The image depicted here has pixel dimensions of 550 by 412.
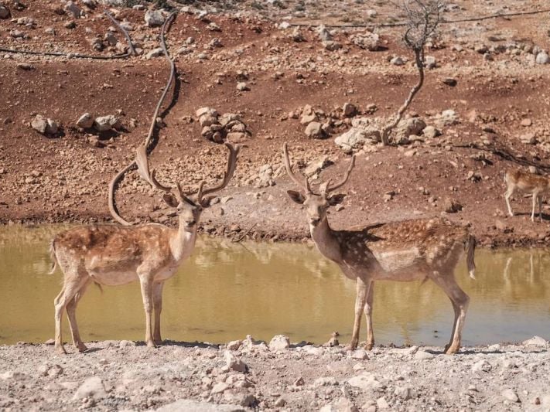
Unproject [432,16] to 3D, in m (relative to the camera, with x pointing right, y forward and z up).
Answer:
(7.60, 42.97, 9.12)

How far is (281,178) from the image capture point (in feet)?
85.7

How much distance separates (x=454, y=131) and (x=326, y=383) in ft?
62.3

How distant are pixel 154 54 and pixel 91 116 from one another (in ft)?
18.6

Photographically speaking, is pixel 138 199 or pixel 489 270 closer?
pixel 489 270

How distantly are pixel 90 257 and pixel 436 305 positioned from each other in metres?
7.34

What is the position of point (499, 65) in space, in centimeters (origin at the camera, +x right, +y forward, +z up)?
(901, 3589, 566)

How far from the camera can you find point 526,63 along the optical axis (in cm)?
3637

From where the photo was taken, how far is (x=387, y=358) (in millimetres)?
11847

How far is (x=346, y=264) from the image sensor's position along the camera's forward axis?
13302 mm

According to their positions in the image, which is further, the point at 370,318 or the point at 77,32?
the point at 77,32

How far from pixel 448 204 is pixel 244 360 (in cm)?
1390

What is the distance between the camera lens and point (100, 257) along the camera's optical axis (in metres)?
12.6

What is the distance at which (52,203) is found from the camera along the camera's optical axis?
2586 cm

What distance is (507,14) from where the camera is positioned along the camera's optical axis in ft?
145

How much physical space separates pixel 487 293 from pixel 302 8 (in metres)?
28.1

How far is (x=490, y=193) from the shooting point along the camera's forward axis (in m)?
25.2

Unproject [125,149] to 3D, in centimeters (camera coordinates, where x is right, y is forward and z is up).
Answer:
(-495, 2946, 187)

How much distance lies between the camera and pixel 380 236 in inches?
514

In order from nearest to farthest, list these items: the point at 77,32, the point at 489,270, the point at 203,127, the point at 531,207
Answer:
the point at 489,270
the point at 531,207
the point at 203,127
the point at 77,32

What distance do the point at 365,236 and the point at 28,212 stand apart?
14.6 m

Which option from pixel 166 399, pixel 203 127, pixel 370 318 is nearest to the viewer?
pixel 166 399

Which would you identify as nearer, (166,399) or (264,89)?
(166,399)
